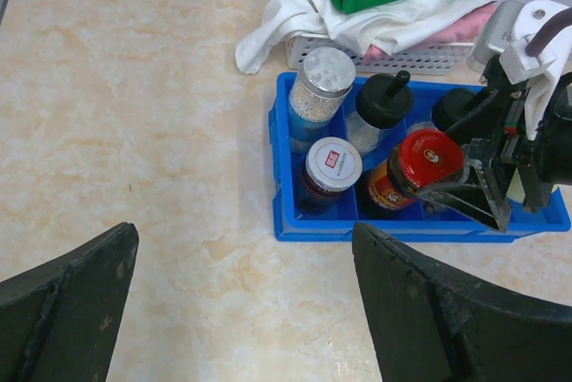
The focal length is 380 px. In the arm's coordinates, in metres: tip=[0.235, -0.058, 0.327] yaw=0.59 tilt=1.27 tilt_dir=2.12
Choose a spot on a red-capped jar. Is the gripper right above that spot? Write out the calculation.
Red-capped jar: pixel (425, 159)
Where the gripper would land: (208, 303)
Error right in the picture ≈ 0.202 m
Error up in the picture ≈ 0.124 m
Picture right, in the arm's axes = (cos(yaw), sin(yaw)) = (cos(0.59), sin(0.59)) = (0.831, 0.556)
Picture up, in the arm's axes = (-sin(yaw), cos(yaw)) = (-0.556, 0.831)
Move = error right · picture right + error up · picture up = 0.202 · (0.831, 0.556) + 0.124 · (-0.556, 0.831) = (0.099, 0.215) m
New position = tip + move = (0.235, -0.058) + (0.099, 0.215) = (0.334, 0.157) m
Distance to move = √(0.099² + 0.215²) = 0.237 m
Lined up (within 0.02 m)? 0.237 ≥ 0.02, so no
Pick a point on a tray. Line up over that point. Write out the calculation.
Tray: pixel (448, 227)
Where the gripper would land: (208, 303)
Error right in the picture ≈ 0.261 m
Error up in the picture ≈ 0.077 m
Picture right, in the arm's axes = (cos(yaw), sin(yaw)) = (cos(0.59), sin(0.59)) = (0.831, 0.556)
Picture up, in the arm's axes = (-sin(yaw), cos(yaw)) = (-0.556, 0.831)
Move = error right · picture right + error up · picture up = 0.261 · (0.831, 0.556) + 0.077 · (-0.556, 0.831) = (0.174, 0.209) m
New position = tip + move = (0.235, -0.058) + (0.174, 0.209) = (0.409, 0.151) m
Distance to move = √(0.174² + 0.209²) = 0.272 m
Lined up to begin with (within 0.02 m)? 0.272 ≥ 0.02, so no
